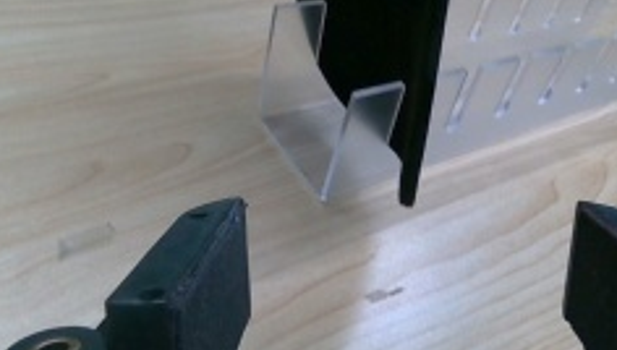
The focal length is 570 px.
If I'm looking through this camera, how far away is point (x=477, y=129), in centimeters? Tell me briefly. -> 30.8cm or so.
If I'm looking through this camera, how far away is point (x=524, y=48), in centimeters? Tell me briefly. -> 40.2cm or so.
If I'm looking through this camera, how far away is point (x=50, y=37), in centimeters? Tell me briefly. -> 32.4cm or so.
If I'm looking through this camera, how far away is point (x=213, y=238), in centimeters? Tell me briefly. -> 8.6cm or so.
